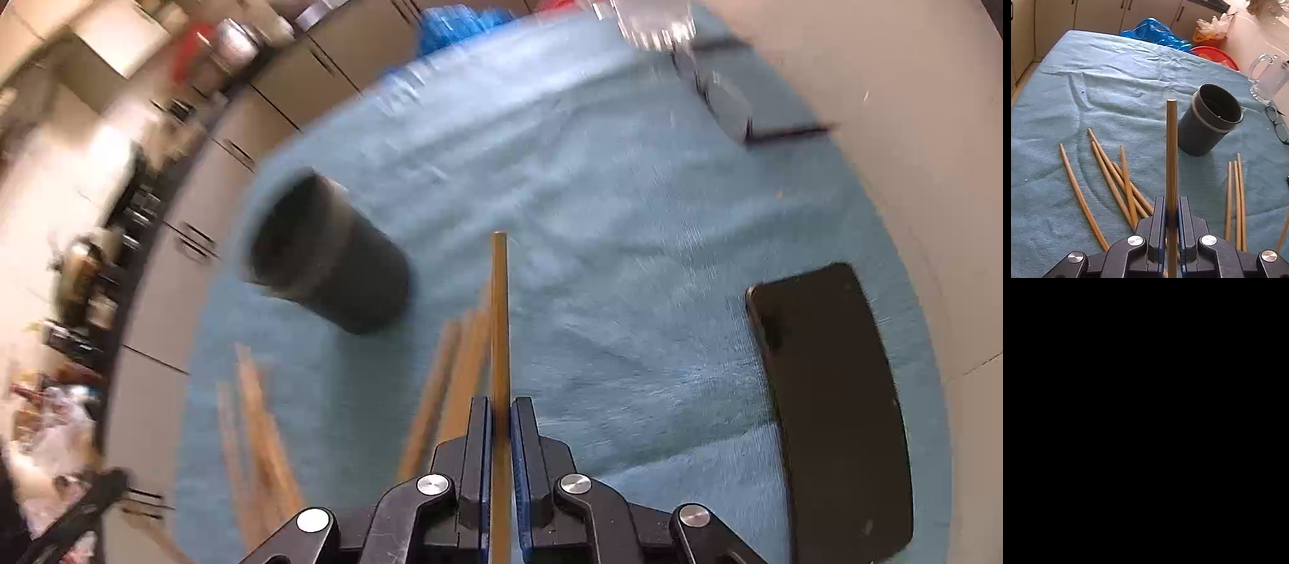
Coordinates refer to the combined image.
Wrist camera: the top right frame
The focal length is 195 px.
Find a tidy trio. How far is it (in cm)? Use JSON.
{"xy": [1236, 194], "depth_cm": 31.8}
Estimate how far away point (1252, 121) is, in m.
0.468
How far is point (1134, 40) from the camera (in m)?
0.494
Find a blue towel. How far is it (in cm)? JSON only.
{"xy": [1047, 130], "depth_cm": 25.4}
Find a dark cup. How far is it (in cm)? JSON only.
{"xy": [1210, 119], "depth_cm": 26.3}
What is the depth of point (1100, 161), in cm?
26.0
